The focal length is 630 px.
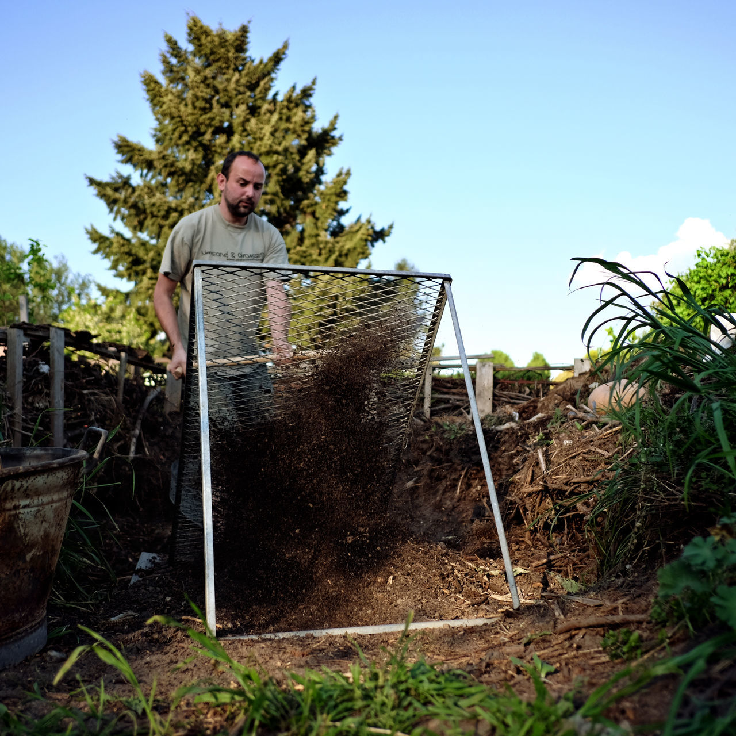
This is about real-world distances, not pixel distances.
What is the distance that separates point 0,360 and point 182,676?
3086 mm

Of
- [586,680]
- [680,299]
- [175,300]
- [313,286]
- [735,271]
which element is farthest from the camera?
[175,300]

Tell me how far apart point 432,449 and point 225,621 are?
295 centimetres

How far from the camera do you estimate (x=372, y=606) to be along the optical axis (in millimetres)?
2754

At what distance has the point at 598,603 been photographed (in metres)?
2.09

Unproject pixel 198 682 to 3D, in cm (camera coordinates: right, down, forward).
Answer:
(-42, 78, 155)

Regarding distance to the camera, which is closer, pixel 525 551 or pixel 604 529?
pixel 604 529

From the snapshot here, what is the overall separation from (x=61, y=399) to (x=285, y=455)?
7.45ft

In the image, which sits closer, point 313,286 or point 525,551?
point 313,286

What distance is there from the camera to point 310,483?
9.59 ft

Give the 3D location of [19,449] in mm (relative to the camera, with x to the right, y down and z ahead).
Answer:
(-1417, 333, 2561)

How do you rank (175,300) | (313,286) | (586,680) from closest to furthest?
(586,680) < (313,286) < (175,300)

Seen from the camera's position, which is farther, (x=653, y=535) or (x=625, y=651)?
(x=653, y=535)

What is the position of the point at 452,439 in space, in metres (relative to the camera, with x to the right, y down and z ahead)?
(0.72, 0.61, 5.38)

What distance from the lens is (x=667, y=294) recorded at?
2400 millimetres

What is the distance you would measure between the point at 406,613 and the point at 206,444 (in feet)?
3.67

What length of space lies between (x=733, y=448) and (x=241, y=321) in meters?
2.52

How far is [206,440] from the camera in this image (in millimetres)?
2393

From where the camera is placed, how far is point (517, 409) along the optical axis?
622 cm

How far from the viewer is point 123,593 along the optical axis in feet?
10.2

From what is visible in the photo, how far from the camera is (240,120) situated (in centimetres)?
1734

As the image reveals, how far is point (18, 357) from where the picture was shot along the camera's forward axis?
13.1 feet

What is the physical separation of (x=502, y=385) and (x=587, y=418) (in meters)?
3.81
